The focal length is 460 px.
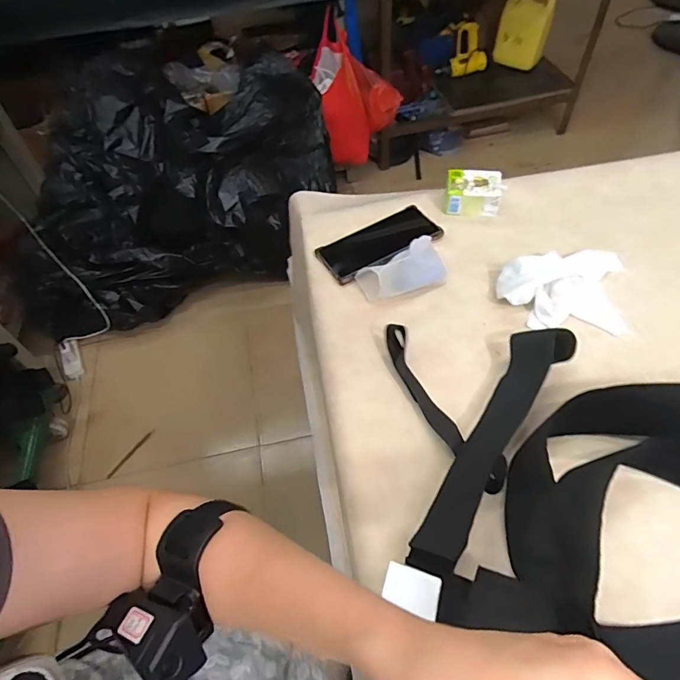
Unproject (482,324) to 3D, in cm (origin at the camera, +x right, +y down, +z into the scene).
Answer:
(16.8, -1.8, 54.1)

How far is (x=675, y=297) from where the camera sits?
556mm

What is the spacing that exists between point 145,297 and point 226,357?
32.0cm

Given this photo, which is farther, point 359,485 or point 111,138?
point 111,138

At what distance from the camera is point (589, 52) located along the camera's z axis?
70.80 inches

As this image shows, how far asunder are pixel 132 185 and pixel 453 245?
1170mm

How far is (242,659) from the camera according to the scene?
431 mm

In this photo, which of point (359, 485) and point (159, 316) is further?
point (159, 316)

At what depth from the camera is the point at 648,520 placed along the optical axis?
402 mm

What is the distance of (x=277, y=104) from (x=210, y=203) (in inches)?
13.78

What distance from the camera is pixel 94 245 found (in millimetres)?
1401

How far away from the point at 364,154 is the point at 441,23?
3.129 ft

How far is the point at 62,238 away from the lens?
4.400 ft

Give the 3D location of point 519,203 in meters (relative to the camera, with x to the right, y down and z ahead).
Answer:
(0.257, -0.195, 0.657)

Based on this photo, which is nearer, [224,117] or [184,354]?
[224,117]

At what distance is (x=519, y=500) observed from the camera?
40.2cm

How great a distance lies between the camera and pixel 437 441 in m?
0.45

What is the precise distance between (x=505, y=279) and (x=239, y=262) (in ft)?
3.58

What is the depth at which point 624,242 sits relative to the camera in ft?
1.99

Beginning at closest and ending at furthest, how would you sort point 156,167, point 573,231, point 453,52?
point 573,231, point 156,167, point 453,52

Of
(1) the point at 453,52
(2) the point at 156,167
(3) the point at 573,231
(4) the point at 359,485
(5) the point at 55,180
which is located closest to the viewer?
(4) the point at 359,485

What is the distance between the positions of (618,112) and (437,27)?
2.998 feet

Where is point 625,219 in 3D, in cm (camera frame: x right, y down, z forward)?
(38.8, -16.4, 62.4)
